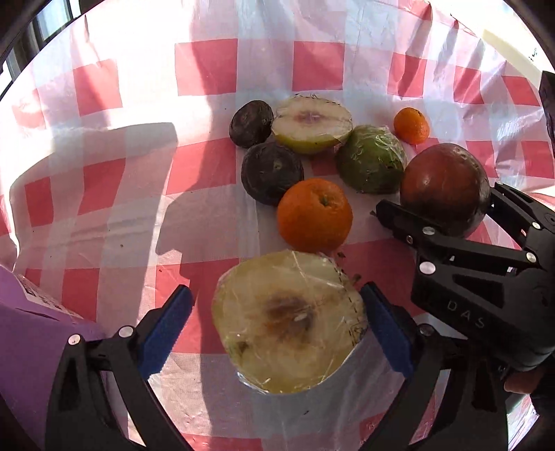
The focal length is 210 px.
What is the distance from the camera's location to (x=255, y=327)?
0.076m

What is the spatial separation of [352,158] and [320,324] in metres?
0.111

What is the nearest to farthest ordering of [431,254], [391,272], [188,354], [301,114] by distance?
1. [431,254]
2. [188,354]
3. [391,272]
4. [301,114]

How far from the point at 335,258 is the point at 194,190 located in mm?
108

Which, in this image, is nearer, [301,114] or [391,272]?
[391,272]

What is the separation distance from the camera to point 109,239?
0.430 ft

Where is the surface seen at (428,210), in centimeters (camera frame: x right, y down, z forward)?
(8.2, -1.0, 9.5)

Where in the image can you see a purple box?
[31,333]

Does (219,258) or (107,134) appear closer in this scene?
(219,258)

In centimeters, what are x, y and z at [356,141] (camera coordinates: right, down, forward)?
(5.6, -6.1, 13.4)

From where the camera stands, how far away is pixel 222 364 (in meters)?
0.097

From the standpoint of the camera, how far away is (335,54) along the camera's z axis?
14.9cm

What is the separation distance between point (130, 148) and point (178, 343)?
0.179 meters

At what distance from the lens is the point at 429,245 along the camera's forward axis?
83 mm

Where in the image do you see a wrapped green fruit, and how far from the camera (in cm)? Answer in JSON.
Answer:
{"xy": [369, 159], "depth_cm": 12.9}

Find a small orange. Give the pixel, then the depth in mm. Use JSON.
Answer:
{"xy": [412, 125], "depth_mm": 155}

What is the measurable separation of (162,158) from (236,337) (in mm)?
164

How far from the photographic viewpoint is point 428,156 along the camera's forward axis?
9.4 cm

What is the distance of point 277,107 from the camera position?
152 mm

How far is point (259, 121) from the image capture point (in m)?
0.144
